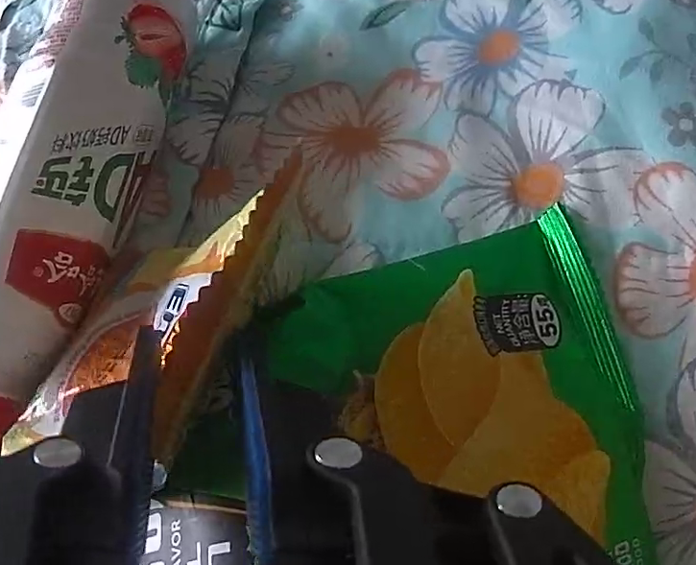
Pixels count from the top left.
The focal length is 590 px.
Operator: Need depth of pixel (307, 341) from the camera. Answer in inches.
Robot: Estimated at 5.8 in.
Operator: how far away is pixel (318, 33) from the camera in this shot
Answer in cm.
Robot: 24.2 cm, roughly.
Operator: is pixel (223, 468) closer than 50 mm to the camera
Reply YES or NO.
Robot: NO.
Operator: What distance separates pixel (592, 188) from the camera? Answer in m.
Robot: Somewhere near 0.173 m.
